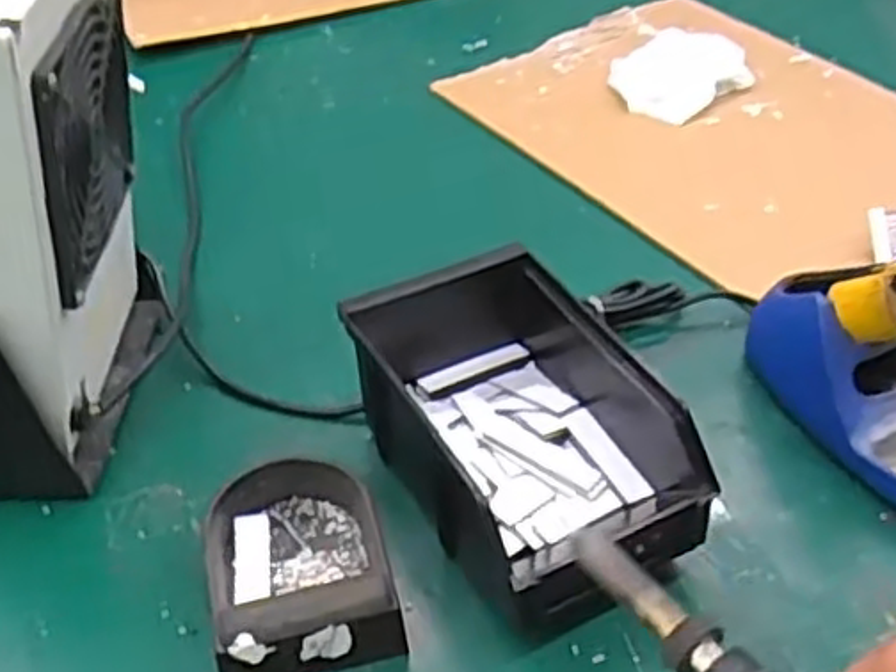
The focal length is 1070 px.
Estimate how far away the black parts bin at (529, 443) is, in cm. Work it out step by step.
Endpoints: (389, 285), (609, 608)
True span ≈ 18.4 cm
Span in pixels = sqrt((609 - 389)^2 + (608 - 285)^2) = 391 px
Depth = focal length * true span / span in pixels = 1070 * 18.4 / 391 = 50.4 cm
